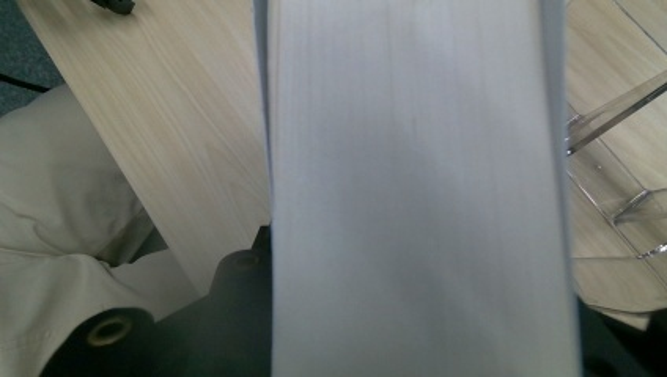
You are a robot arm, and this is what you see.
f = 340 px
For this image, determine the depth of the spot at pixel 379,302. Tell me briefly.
Looking through the camera, the spot at pixel 379,302 is about 2.5 inches away.
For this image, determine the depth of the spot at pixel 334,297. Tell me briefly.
Looking through the camera, the spot at pixel 334,297 is about 2.5 inches away.
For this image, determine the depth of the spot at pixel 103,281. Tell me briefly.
Looking through the camera, the spot at pixel 103,281 is about 13.9 inches away.
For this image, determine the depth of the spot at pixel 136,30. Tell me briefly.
Looking through the camera, the spot at pixel 136,30 is about 12.6 inches away.
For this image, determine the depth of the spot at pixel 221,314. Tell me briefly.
Looking through the camera, the spot at pixel 221,314 is about 2.5 inches away.
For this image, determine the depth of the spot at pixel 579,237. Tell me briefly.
Looking through the camera, the spot at pixel 579,237 is about 10.8 inches away.
